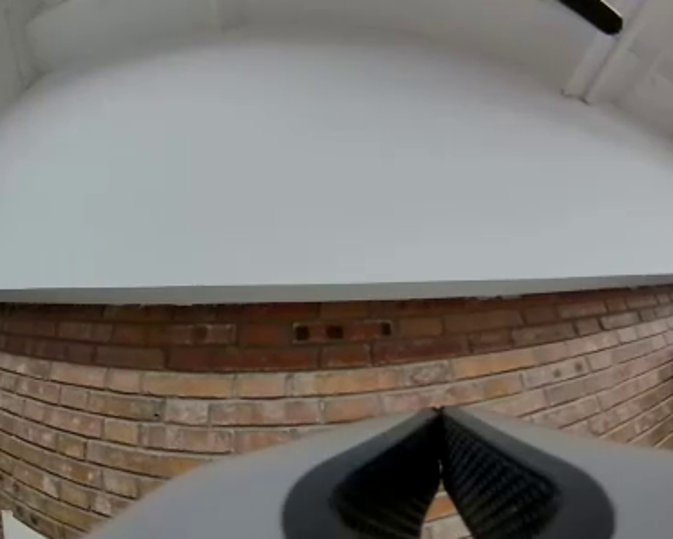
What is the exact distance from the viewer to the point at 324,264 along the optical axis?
1.814 feet

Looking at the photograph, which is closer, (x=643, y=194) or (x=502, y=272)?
(x=502, y=272)

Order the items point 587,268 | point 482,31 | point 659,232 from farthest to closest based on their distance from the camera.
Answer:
1. point 482,31
2. point 659,232
3. point 587,268

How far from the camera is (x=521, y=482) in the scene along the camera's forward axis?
0.170 feet

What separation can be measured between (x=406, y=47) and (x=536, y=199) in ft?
3.593

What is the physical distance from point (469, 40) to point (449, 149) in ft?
3.956

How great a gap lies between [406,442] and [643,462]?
7.5 cm

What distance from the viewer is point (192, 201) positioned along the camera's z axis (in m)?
0.648

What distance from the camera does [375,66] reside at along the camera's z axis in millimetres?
1000

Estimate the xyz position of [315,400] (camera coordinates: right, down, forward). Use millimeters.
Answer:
(-54, 274, 556)

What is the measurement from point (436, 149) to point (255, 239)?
560 mm

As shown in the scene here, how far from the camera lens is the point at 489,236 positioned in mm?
575

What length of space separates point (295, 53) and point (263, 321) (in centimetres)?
111.9

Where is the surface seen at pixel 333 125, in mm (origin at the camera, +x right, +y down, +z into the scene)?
(-26, -425, 775)

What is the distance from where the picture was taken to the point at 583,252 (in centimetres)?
54.4

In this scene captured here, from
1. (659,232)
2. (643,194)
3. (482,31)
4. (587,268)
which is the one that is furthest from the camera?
(482,31)

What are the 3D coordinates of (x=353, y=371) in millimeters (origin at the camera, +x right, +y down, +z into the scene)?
(30, 224, 582)

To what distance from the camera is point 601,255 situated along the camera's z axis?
0.536 meters

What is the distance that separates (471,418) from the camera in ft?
0.286

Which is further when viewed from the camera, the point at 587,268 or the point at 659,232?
the point at 659,232

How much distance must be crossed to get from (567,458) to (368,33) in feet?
5.846

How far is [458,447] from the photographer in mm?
88
